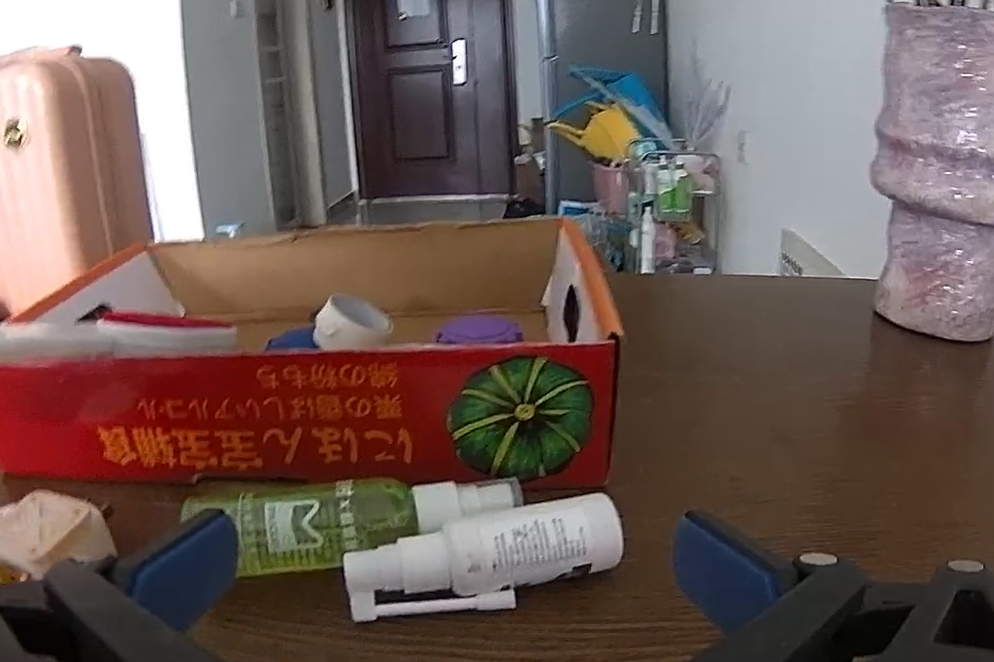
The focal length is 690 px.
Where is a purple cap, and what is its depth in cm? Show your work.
Position in the image: (468, 324)
Edge pixels: (440, 330), (521, 330)
Apparent size = 521 - 440 = 81 px
Real size ≈ 5.0 cm
Distance from the camera = focal length × real size / apparent size = 690 × 5.0 / 81 = 42.6 cm
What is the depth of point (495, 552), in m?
0.22
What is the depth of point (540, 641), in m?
0.21
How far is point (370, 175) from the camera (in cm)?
477.3
